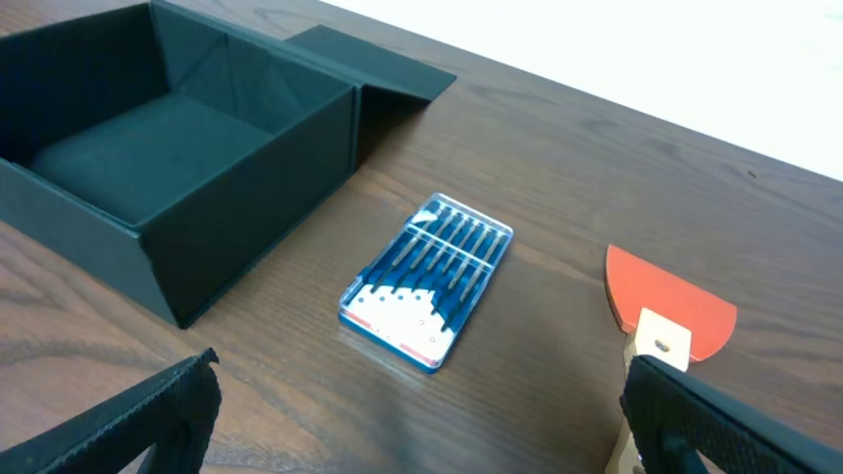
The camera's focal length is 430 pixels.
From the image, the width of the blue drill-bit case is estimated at 70 mm.
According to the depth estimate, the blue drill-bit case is 274 mm from the camera.
